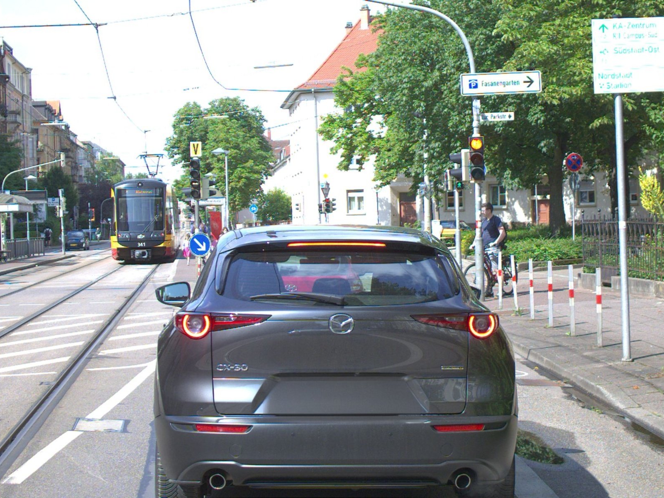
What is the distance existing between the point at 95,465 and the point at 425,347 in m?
3.40

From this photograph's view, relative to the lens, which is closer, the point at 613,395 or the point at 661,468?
the point at 661,468

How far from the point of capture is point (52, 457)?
9.26 m

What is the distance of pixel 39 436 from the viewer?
1015cm

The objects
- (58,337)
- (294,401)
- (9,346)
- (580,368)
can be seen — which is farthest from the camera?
(58,337)

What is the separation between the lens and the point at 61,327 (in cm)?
2129

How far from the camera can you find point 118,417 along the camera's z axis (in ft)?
37.4

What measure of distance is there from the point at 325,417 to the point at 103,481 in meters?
2.38

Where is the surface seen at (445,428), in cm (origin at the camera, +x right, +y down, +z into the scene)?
(52, 81, 653)

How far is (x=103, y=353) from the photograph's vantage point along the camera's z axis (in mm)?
16910

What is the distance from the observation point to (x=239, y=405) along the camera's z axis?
6.51 meters

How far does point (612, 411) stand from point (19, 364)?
6.70 meters

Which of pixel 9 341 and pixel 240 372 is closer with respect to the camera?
pixel 240 372

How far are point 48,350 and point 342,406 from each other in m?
11.3

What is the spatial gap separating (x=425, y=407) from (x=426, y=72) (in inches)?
1572

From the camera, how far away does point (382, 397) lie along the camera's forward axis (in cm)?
658

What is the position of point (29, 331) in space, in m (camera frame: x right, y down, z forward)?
(-4.39, 1.19, 20.57)

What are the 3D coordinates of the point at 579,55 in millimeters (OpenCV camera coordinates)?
(6225, -4821, 35789)

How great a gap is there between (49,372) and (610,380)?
5.79 m

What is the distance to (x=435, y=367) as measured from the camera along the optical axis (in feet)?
21.4

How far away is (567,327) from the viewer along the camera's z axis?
19258 mm

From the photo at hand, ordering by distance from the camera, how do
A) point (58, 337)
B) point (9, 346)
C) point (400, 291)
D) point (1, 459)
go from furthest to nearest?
point (58, 337) > point (9, 346) > point (1, 459) > point (400, 291)

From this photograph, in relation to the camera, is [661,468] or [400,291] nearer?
[400,291]
